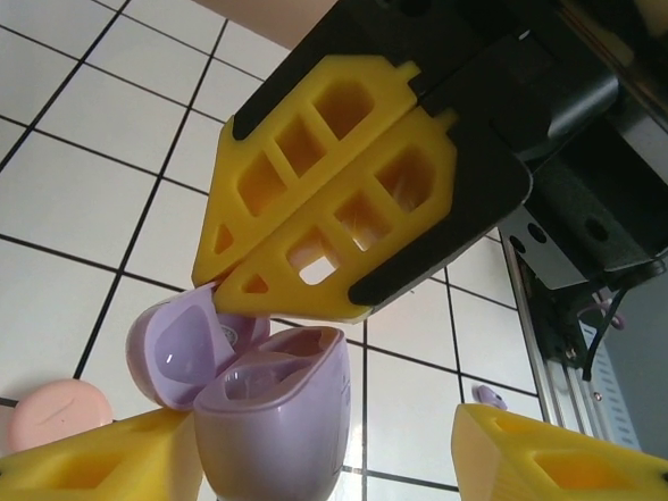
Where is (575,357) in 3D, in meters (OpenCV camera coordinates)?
(0.269, 0.119, 0.501)

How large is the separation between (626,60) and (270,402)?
8.9 cm

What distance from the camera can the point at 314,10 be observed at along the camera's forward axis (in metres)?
0.617

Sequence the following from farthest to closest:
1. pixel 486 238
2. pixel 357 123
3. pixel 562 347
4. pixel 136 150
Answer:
pixel 486 238 → pixel 562 347 → pixel 136 150 → pixel 357 123

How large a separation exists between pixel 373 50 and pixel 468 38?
0.057 ft

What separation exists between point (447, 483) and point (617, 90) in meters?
0.338

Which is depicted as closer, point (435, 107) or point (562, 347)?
point (435, 107)

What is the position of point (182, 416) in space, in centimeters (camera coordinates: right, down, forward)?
(-2.8, 3.1, 8.1)

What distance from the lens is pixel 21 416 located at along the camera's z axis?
0.223m

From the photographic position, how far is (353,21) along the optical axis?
8.8 centimetres

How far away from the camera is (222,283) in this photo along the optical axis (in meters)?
0.101

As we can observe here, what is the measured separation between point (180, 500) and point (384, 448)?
0.929ft

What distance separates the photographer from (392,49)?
85 mm

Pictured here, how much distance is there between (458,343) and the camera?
433 millimetres

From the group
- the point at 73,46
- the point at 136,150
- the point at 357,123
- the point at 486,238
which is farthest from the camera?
the point at 486,238

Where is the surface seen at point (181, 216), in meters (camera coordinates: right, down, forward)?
(-0.124, -0.028, 0.362)

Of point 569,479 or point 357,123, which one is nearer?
point 569,479

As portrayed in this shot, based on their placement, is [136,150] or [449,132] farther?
[136,150]

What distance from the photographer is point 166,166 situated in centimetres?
38.4

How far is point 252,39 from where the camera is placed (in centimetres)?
55.9

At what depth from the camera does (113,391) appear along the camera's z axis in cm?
26.7

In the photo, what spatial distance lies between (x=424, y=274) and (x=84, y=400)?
231mm

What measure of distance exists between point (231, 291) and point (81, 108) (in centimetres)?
35.9
